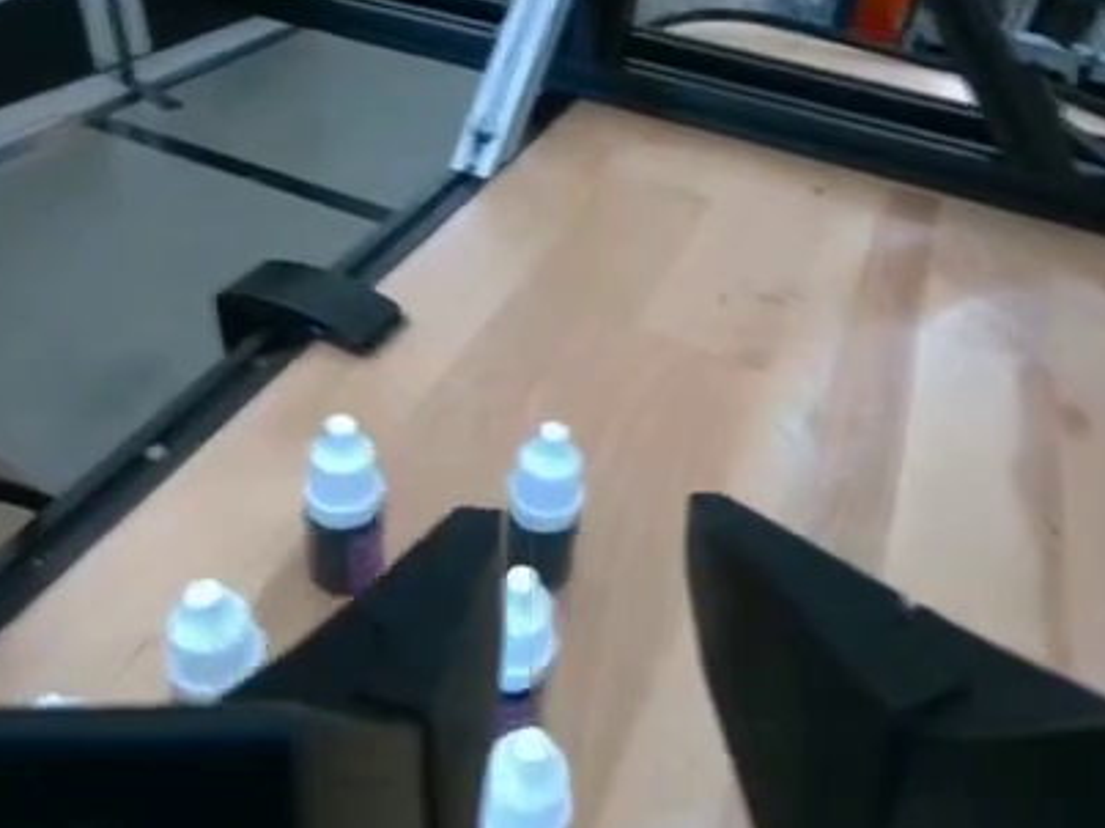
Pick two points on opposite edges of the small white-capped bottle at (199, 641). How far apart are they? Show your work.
Real size ~ 1.7 cm
Opposite edges: (165, 641), (264, 641)
Size in the image = 264 - 165 = 99 px
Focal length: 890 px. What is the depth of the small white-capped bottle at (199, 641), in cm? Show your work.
Distance from the camera = focal length * real size / size in the image = 890 * 1.7 / 99 = 15.3 cm
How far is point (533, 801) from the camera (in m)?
0.143
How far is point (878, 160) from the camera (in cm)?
41.8
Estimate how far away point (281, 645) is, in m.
0.203
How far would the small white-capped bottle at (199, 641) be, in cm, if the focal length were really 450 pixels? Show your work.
Distance from the camera = focal length * real size / size in the image = 450 * 1.7 / 99 = 7.7 cm
